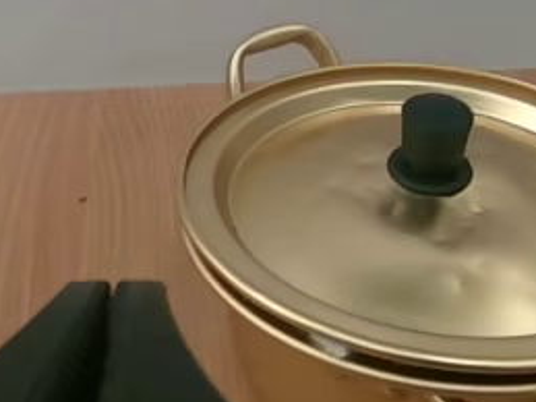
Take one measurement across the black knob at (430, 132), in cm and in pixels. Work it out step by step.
True span: about 3.3 cm
Edge pixels: (428, 195), (432, 94)
Span in the image = sqrt((432 - 428)^2 + (195 - 94)^2) = 101 px
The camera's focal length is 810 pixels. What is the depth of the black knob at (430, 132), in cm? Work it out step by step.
Depth = focal length * true span / span in the image = 810 * 3.3 / 101 = 26.5 cm
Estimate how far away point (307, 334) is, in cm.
22.3
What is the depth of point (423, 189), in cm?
26.0
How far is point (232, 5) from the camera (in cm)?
47.6
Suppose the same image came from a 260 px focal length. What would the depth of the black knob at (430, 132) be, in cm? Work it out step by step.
Depth = focal length * true span / span in the image = 260 * 3.3 / 101 = 8.5 cm
